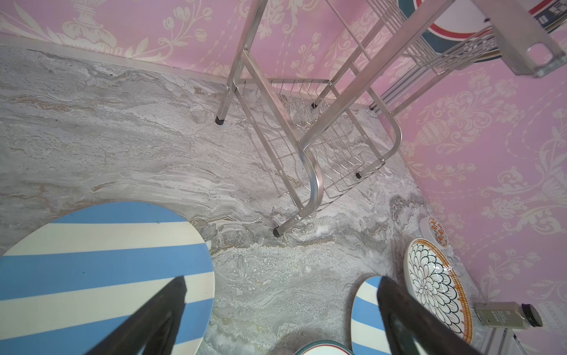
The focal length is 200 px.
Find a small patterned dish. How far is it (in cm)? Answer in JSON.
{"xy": [432, 230], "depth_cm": 61.7}
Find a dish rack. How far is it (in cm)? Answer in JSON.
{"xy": [323, 154], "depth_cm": 51.4}
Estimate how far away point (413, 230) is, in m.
0.564
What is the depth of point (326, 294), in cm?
34.2
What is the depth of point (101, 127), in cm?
28.3
